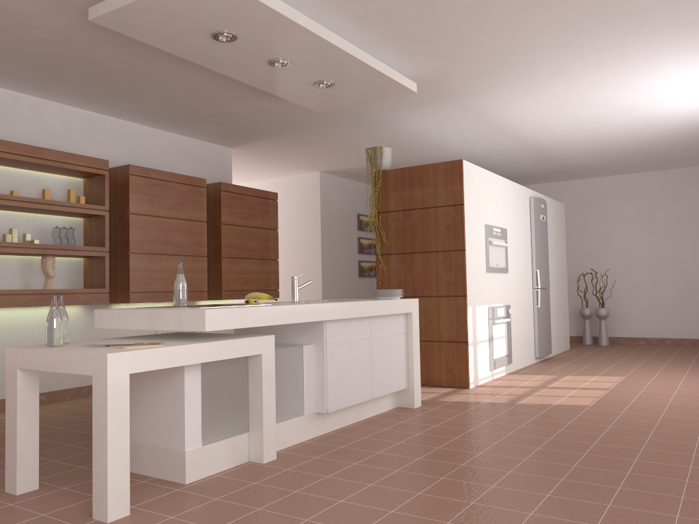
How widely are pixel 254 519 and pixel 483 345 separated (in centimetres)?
360

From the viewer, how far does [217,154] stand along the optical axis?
261 inches

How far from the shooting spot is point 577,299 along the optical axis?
9260mm

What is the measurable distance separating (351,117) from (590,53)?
222 cm

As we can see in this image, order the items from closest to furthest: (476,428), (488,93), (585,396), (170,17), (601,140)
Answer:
(170,17)
(476,428)
(585,396)
(488,93)
(601,140)

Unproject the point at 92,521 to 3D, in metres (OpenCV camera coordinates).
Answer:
(-0.99, 1.00, 2.34)

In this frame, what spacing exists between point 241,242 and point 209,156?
40.3 inches

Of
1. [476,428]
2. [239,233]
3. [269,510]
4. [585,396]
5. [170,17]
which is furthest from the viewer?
[239,233]

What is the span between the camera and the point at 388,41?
398 centimetres

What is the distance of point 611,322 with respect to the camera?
8.99 meters

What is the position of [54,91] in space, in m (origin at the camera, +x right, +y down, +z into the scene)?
(-2.35, -1.35, 4.81)

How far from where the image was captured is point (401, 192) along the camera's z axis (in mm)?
5622

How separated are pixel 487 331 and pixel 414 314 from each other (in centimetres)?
146

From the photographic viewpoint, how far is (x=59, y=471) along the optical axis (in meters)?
3.02

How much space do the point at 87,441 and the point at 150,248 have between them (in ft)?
7.02

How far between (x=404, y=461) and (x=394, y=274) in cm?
273

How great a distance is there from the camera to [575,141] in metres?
6.85

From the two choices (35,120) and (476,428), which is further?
(35,120)

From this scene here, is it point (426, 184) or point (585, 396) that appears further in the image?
point (426, 184)

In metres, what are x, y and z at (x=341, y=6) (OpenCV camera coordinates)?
(-0.04, -1.46, 3.47)

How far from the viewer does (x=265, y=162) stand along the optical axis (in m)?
7.62

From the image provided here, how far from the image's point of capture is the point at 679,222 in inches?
336

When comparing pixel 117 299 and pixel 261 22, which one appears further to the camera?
pixel 117 299
